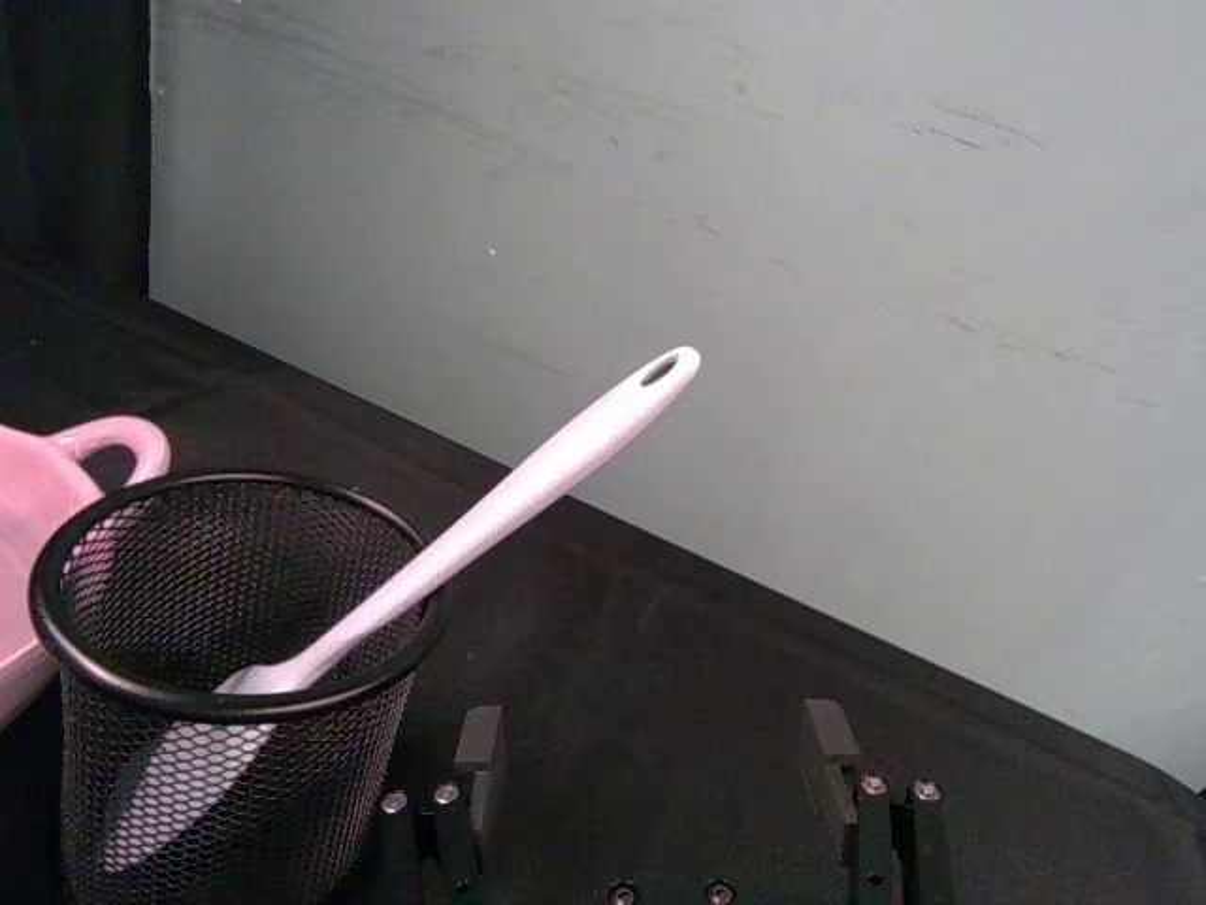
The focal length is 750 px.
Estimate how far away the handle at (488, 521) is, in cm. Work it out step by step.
Real size ≈ 13.6 cm
Endpoints: (284, 685), (697, 354)
Size in the image = √((697 - 284)² + (685 - 354)²) = 529 px
Depth = focal length · real size / size in the image = 750 · 13.6 / 529 = 19.3 cm
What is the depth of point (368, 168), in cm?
74.8
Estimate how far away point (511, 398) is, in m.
0.793
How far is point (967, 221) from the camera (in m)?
0.606
